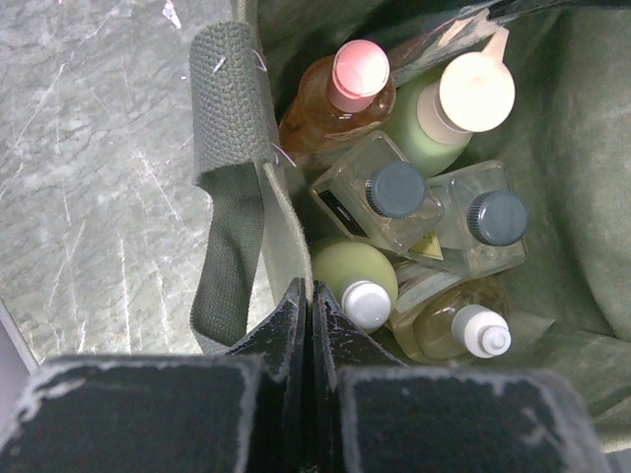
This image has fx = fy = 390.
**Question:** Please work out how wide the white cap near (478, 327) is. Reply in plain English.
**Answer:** The white cap near (478, 327) is approximately 3.5 cm in width.

